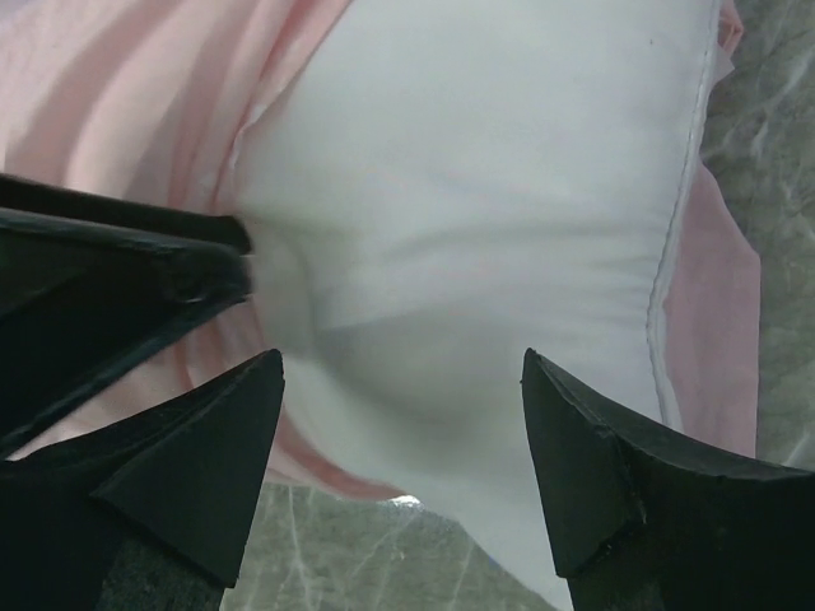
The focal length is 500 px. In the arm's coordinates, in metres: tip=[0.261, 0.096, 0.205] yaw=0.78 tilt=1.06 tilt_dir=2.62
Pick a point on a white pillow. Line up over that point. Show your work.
White pillow: pixel (465, 185)
Spot straight below the gripper: (449, 365)
Gap right in the picture: about 0.009 m
Gap up in the picture: about 0.064 m
Picture right, in the arm's axes = (cos(yaw), sin(yaw)) = (cos(0.78), sin(0.78)) = (0.711, 0.703)
Picture up, in the arm's axes = (-sin(yaw), cos(yaw)) = (-0.703, 0.711)
Move = gap right * picture right + gap up * picture up = 0.009 * (0.711, 0.703) + 0.064 * (-0.703, 0.711) = (-0.039, 0.052) m
Target = tip + move = (0.261, 0.096) + (-0.039, 0.052) = (0.222, 0.148) m
Length of the move = sqrt((-0.039)^2 + 0.052^2) = 0.065 m
Lined up already (within 0.02 m)? 0.065 >= 0.02, so no
